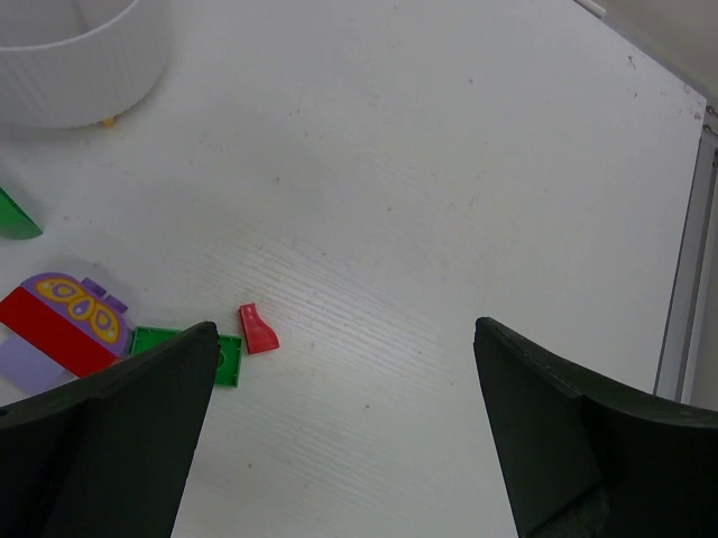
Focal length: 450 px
Distance of the spot at (79, 98) from the lens?
[a] 242 mm
[b] 118 mm
-> a
Distance of the spot at (217, 491) from the lens?
[a] 267 mm
[b] 135 mm
-> a
Distance of the spot at (9, 126) from the lens?
[a] 125 mm
[b] 274 mm
[c] 405 mm
[d] 185 mm
-> b
Distance of the spot at (642, 21) from the lens?
[a] 486 mm
[b] 824 mm
-> a
Distance of the spot at (459, 504) from the lens?
[a] 87 mm
[b] 134 mm
[c] 312 mm
[d] 204 mm
-> c
Distance of the spot at (395, 510) from the lens?
[a] 297 mm
[b] 774 mm
[c] 480 mm
-> a
Please estimate how far the spot at (9, 126) lies from the spot at (459, 504).
[a] 773 mm
[b] 388 mm
-> b
How far is the spot at (346, 232) from me, looking through this camera?
[a] 620 mm
[b] 328 mm
[c] 174 mm
-> b
